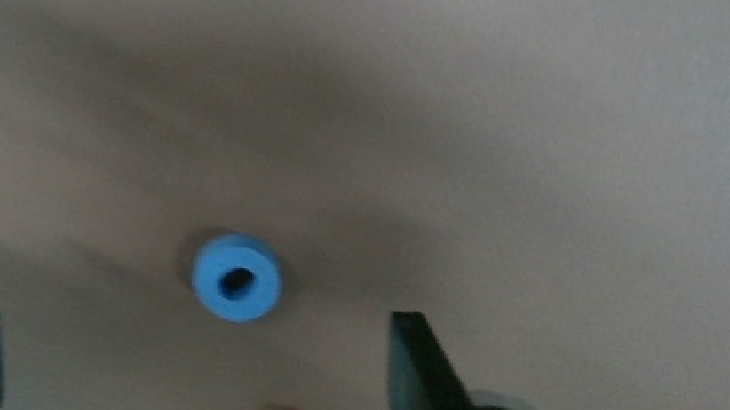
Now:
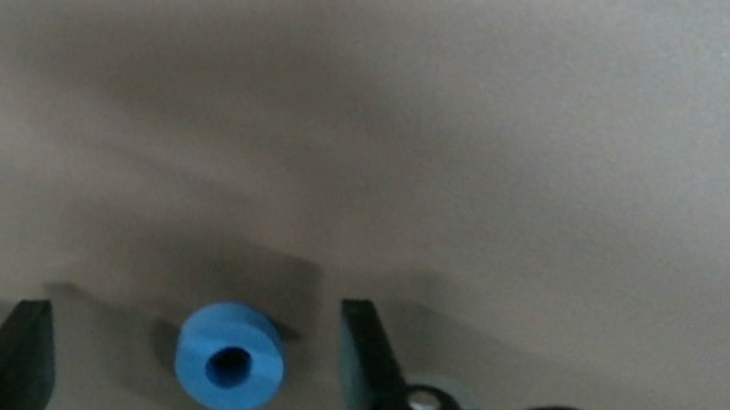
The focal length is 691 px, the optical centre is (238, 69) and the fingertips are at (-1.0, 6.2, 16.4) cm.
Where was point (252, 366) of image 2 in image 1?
[256, 283]
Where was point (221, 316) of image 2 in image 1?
[228, 244]
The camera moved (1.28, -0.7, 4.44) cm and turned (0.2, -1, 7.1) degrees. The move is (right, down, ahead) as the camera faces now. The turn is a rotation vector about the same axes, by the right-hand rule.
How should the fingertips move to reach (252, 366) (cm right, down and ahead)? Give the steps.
Same point in image 1: (256, 283)
Lens distortion: small
Corrected for the turn = (256, 283) rotated by (-0.2, 1, -7.1) degrees = (295, 281)
Disparity in y = 281 - 366 = -85 px
Pixels from centre = 281 - 69 = 212 px
Depth = (focal length * move down - pixels from centre * move ahead) / disparity = (691 * (-0.7) - 212 * 4.44) / (-85) = (-483.7 - 941.28) / (-85) = -1424.98 / (-85) = 16.8 cm
Right of the camera = (x - centre x) * depth / focal length = (252 - 238) * 16.8 / 691 = 0.3 cm
Down from the camera = (y - centre y) * depth / focal length = (366 - 69) * 16.8 / 691 = 7.2 cm
Offset = (right, down, depth) - fingertips = (0.3, 7.2, 16.8) - (-1.0, 6.2, 16.4) = (1.3, 1.0, 0.4) cm
If I closed now, would that point be between the fingertips? maybe
